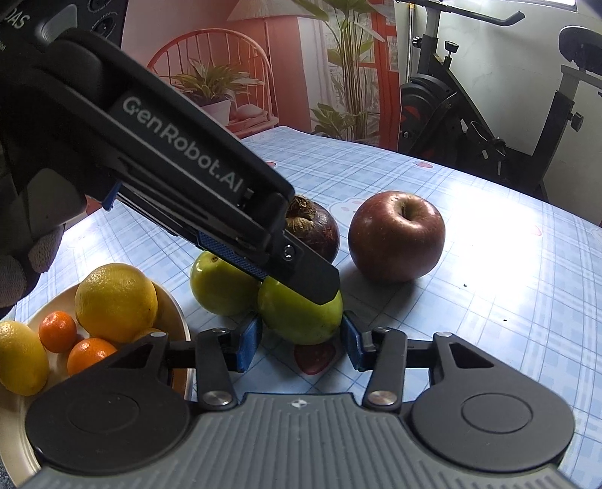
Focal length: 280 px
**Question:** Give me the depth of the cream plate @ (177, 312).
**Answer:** 15.5 centimetres

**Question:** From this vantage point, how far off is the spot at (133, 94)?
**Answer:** 4.7 centimetres

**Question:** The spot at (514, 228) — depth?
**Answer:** 21.9 centimetres

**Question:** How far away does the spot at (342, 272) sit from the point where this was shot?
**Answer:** 20.7 centimetres

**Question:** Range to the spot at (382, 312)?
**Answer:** 17.3 centimetres

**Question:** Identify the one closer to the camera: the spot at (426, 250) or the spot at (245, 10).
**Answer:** the spot at (426, 250)

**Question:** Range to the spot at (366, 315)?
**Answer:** 17.4 centimetres

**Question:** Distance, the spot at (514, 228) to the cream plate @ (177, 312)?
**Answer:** 30.0 centimetres

